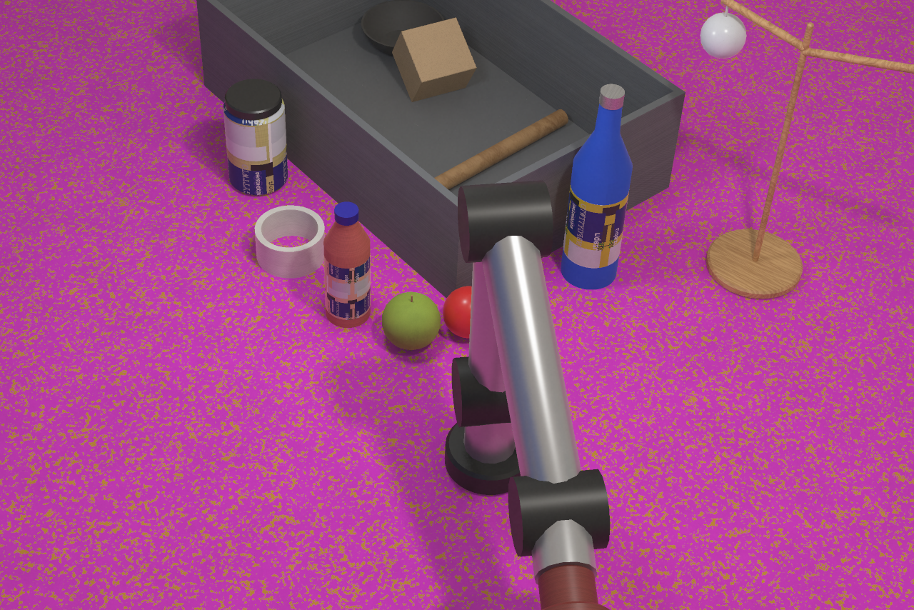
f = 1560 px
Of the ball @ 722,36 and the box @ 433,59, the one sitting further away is the box.
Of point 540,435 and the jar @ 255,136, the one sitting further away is the jar @ 255,136.
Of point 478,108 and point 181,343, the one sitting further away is point 478,108.
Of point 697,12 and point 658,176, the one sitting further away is point 697,12.
